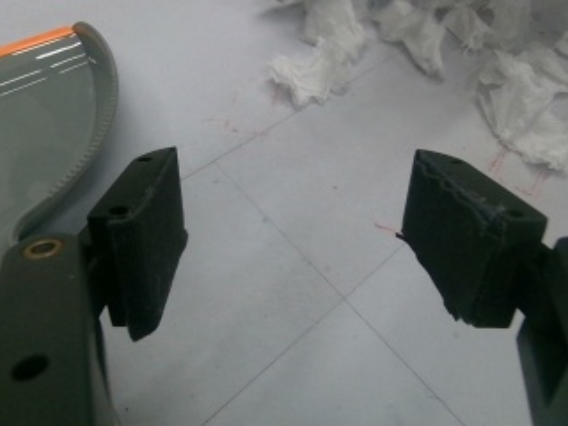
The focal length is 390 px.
Input: How long would a straight line from the surface at (460, 331) to the surface at (139, 313) be? Round it.
Output: 0.13 m
Input: How long would a straight line from the surface at (270, 327) to the surface at (389, 377) be? Round it.
Output: 0.05 m
Input: How long would a straight line from the surface at (283, 189) to the surface at (293, 78) be? Round it.
Output: 0.08 m
Input: From the camera, how far is the surface at (293, 78)? Round it.
Output: 0.23 m
Input: Compare the surface at (139, 313) with the surface at (389, 377): which one is closer to the camera?
Output: the surface at (139, 313)
Input: Which object has the greater depth, the surface at (270, 327) or the surface at (283, 189)?
Output: the surface at (283, 189)
